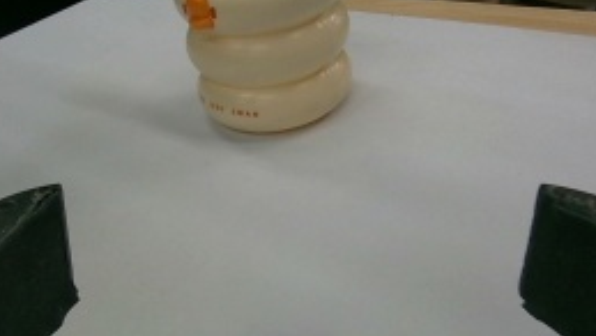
- Range to point (486, 90)? (in inches) Digits only.
= 13.0
- how far is point (486, 90) from point (256, 222) in real life
(in inches) Digits only.
= 7.0
- Compared with point (176, 164), is point (256, 222) closer to the camera? (Y/N)
= Y
